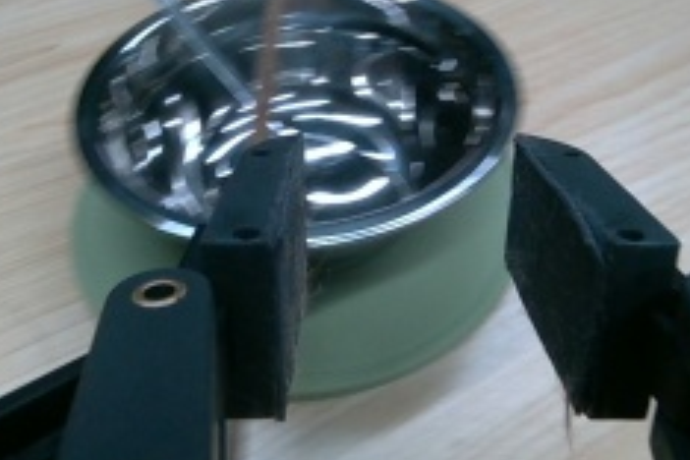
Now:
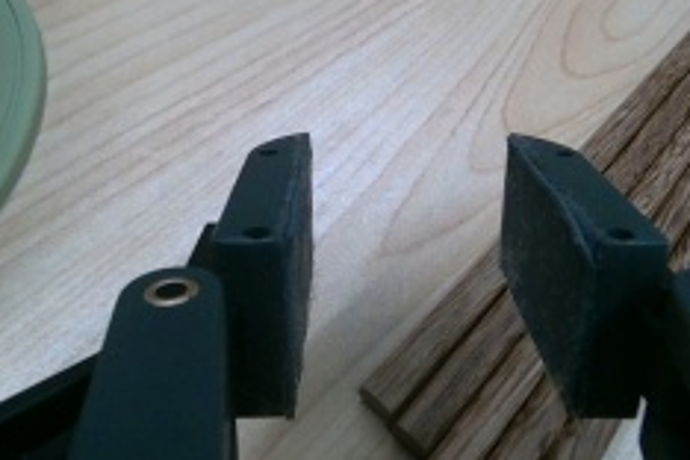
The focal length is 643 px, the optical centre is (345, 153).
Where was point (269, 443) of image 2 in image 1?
out of view
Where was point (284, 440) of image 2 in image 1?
out of view
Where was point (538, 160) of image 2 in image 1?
on the gripper
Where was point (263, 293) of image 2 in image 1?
on the gripper
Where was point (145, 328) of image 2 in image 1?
on the gripper
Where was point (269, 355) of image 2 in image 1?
on the gripper
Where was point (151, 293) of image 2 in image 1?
on the gripper
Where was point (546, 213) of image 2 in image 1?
on the gripper
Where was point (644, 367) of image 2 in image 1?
on the gripper
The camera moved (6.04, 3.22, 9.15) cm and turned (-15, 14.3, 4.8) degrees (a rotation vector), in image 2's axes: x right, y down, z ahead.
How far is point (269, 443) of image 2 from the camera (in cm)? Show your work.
In image 1: out of view, so can't triangulate
Estimated depth ≈ 12.7 cm
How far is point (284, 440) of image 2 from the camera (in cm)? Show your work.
In image 1: out of view, so can't triangulate
Estimated depth ≈ 12.8 cm
